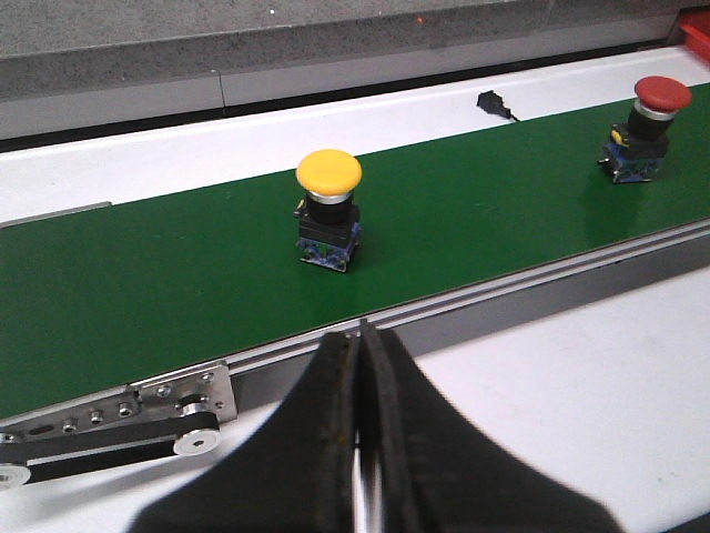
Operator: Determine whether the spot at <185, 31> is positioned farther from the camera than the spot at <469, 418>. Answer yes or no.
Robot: yes
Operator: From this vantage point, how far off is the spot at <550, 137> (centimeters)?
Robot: 46.4
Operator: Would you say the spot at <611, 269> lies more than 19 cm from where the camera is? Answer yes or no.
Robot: yes
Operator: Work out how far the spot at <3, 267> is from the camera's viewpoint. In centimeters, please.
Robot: 35.3
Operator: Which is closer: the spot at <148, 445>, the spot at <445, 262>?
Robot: spot at <148, 445>
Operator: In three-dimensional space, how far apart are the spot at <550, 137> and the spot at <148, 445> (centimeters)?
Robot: 38.1
